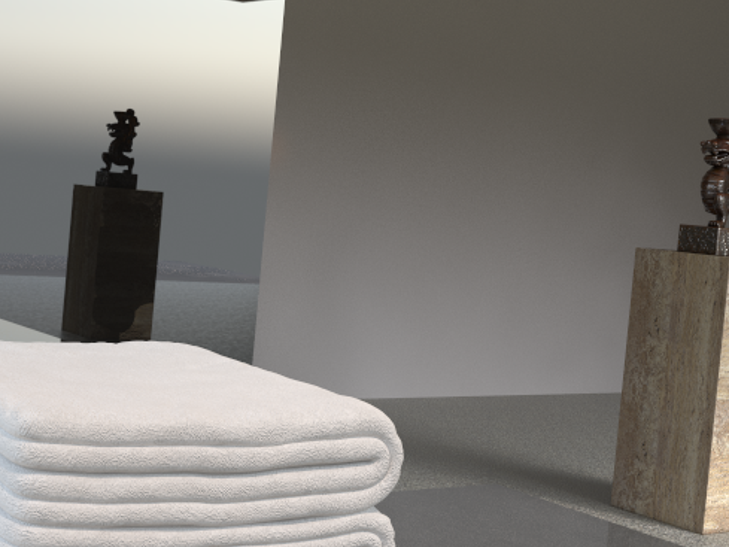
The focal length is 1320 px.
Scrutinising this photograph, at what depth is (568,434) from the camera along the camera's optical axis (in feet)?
15.6

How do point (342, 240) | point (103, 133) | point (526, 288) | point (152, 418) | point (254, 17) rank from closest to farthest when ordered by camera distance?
point (152, 418), point (103, 133), point (254, 17), point (342, 240), point (526, 288)

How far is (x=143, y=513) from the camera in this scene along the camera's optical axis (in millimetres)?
842

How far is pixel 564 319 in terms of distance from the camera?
573 centimetres

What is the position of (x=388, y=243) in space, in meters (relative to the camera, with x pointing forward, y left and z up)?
(5.06, -0.09, 0.11)

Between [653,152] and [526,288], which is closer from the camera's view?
[526,288]

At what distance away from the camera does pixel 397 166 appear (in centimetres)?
505

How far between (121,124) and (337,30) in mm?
960

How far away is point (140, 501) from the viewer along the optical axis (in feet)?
2.76

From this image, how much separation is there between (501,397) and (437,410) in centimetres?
59

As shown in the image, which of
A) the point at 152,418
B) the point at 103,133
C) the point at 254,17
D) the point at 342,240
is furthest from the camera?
the point at 342,240

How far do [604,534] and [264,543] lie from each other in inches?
101

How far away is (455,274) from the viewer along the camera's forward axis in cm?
530

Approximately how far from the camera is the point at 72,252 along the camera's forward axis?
420cm

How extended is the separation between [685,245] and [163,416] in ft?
9.58

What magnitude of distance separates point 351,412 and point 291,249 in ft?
12.6

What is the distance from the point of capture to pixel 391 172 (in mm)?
5031

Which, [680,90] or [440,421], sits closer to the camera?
[440,421]

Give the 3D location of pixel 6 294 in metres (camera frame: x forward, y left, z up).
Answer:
(4.07, 1.12, -0.07)

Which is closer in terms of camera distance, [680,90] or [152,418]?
[152,418]

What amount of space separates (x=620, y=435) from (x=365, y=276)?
1564mm

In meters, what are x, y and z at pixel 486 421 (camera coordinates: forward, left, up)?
(4.85, -0.43, -0.53)

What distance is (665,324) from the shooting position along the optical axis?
3.56 metres
